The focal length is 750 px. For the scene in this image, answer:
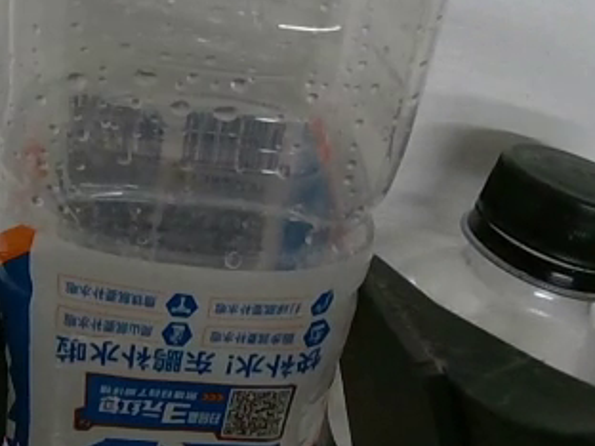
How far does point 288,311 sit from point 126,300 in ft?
0.080

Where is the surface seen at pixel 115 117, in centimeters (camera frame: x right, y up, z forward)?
(-2.9, 1.7, 11.5)

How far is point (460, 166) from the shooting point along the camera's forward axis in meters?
0.178

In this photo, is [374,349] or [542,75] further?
[542,75]

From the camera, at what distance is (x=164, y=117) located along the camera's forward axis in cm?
11.7

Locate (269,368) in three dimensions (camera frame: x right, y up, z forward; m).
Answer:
(-0.005, -0.023, 0.119)

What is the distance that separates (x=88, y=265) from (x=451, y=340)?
0.051 metres

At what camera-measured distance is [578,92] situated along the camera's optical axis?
6.79 inches

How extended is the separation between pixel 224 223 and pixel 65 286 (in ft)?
0.083

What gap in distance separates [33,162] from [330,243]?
1.87 inches

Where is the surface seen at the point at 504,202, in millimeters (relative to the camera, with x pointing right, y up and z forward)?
(39, 4, 150)

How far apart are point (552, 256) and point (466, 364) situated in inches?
2.51

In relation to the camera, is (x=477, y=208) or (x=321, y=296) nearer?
(x=321, y=296)

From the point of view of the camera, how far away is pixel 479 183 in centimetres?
18.1

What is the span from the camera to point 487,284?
0.155 meters

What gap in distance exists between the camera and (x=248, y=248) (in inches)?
4.40

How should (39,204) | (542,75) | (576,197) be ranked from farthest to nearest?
(542,75) → (576,197) → (39,204)

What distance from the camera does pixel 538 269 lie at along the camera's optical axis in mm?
148

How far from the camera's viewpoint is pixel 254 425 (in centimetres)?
12.3

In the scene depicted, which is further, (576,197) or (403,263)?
(403,263)

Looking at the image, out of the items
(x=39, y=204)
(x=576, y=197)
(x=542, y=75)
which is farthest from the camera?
(x=542, y=75)

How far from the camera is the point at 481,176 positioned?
0.180 metres

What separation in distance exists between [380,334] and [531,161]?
0.063 m
